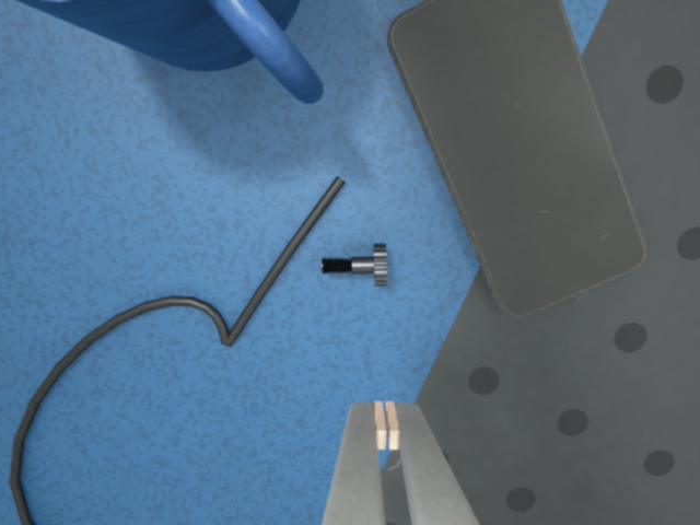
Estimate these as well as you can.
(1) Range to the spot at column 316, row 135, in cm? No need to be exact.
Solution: 21 cm
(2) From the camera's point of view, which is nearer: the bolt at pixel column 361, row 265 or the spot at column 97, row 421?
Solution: The bolt at pixel column 361, row 265
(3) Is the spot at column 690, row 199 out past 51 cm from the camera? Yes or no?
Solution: No
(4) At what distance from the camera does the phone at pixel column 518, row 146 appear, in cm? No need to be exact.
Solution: 20 cm
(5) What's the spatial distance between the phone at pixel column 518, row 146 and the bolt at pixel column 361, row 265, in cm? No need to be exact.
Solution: 8 cm
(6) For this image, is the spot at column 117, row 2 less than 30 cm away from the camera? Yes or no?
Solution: Yes
